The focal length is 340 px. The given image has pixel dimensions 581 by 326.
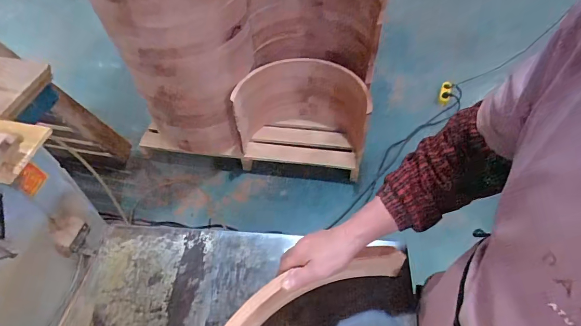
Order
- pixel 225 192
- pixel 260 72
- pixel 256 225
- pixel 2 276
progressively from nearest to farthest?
pixel 2 276 → pixel 260 72 → pixel 256 225 → pixel 225 192

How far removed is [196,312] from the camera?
566 mm

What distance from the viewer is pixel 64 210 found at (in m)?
1.223

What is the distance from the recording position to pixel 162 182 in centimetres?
176.0

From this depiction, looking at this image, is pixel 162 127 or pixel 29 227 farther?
pixel 162 127

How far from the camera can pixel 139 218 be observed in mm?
1571

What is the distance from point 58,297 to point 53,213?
321mm

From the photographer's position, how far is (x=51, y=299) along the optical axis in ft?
4.007

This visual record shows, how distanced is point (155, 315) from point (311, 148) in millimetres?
1269

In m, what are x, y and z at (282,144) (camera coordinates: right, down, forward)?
(-0.039, -0.095, 1.764)

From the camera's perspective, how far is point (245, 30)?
1398 millimetres

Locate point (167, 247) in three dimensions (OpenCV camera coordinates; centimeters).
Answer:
(-22.7, 15.7, 63.5)

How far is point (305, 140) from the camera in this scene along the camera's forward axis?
1783mm

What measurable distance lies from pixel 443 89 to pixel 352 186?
98.5cm

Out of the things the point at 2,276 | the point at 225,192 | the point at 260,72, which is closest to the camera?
the point at 2,276

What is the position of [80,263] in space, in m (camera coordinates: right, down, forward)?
(-0.793, 0.381, 1.297)

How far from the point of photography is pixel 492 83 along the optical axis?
7.728 feet

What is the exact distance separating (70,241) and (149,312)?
0.889 meters

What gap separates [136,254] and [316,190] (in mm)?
1127

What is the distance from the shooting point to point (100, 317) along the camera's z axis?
1.865 feet

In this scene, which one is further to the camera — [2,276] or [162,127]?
[162,127]

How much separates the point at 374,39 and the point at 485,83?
3.523ft

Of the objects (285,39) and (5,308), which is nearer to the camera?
(5,308)
